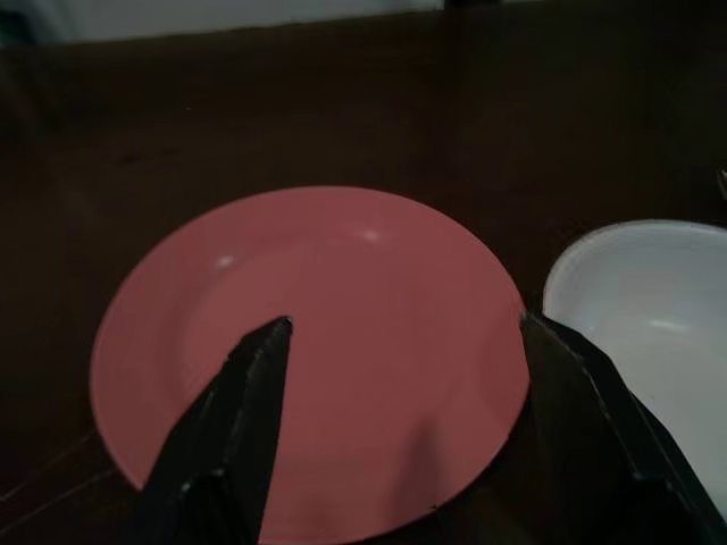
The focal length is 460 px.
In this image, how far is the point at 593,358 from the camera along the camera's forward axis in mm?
83

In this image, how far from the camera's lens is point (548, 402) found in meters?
0.093

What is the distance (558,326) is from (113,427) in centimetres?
17.2

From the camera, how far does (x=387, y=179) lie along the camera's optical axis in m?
0.339

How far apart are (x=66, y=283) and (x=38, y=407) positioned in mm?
81

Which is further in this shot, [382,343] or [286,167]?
[286,167]

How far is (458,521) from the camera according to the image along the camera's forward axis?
182 millimetres

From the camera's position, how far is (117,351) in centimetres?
21.1

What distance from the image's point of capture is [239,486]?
2.74 inches

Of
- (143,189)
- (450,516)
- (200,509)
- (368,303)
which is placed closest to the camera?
(200,509)

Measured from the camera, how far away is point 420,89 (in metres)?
0.449

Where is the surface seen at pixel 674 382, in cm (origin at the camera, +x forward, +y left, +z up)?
(21.7, -14.2, -5.1)

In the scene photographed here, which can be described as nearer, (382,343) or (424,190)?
(382,343)

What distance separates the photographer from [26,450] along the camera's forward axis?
20.3 centimetres

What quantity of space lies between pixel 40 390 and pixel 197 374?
2.98 inches

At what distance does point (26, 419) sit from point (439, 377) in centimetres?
18.8

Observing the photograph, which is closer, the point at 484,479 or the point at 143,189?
the point at 484,479

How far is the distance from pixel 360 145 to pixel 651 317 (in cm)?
23.6

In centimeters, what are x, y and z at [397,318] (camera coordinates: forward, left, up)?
(24.5, -1.5, -2.4)

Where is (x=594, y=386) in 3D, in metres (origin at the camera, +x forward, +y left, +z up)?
(0.077, -0.037, -0.019)

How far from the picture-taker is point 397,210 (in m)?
0.285

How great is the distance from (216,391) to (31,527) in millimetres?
167

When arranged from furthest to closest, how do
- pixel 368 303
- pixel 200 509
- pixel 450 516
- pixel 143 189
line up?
pixel 143 189
pixel 368 303
pixel 450 516
pixel 200 509
